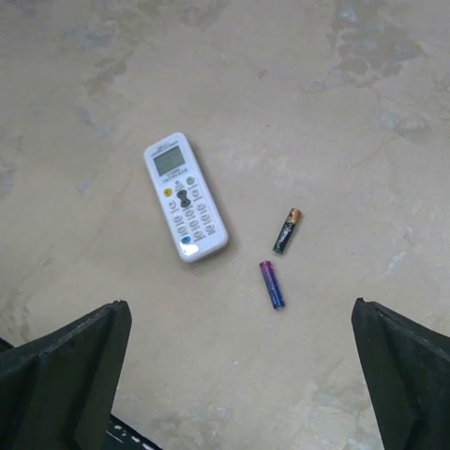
What is the distance between the camera and the white remote control at (x=199, y=232)? Measure in inches. No need to be exact. Digits only.
15

Tell me the sideways offset of the dark battery at (x=292, y=219) relative to the end effector. Measure in inches. No need to be exact. Digits only. Count left as positive.
-2

What is the fingertip distance to the little purple stick battery at (x=267, y=272)? Measure in inches. No need to be exact. Digits only.
9

Tell me whether the white remote control at (x=199, y=232) is left or right of the end effector.
left

